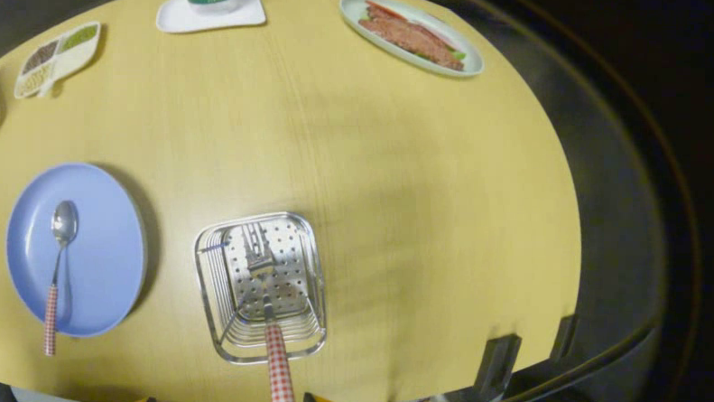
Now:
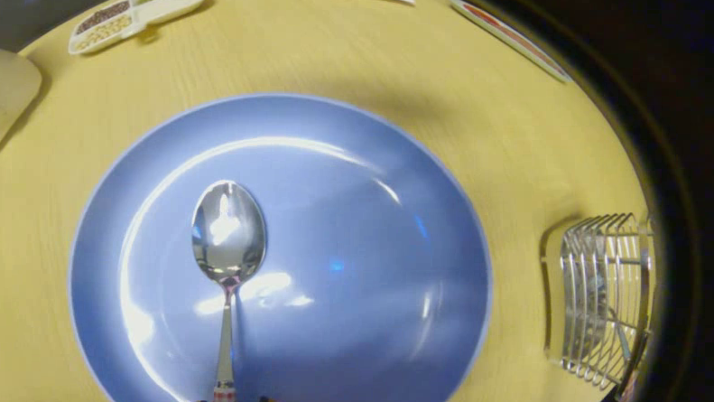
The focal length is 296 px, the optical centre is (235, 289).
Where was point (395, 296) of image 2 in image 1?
[121, 254]
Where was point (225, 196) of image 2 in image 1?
[62, 206]
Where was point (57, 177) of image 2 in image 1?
[9, 184]
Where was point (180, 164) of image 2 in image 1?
[52, 191]
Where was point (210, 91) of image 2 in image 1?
[74, 144]
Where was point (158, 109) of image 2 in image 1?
[52, 153]
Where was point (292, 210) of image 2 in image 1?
[87, 213]
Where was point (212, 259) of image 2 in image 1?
[58, 234]
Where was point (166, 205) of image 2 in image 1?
[46, 209]
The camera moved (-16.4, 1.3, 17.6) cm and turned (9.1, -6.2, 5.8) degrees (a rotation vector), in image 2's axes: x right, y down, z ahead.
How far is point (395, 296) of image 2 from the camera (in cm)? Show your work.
Same point in image 1: (121, 254)
Lens distortion: too large to triangulate
Estimated depth: about 12.7 cm
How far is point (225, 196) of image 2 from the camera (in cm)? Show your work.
Same point in image 1: (62, 206)
Lens distortion: too large to triangulate
Estimated depth: about 14.1 cm
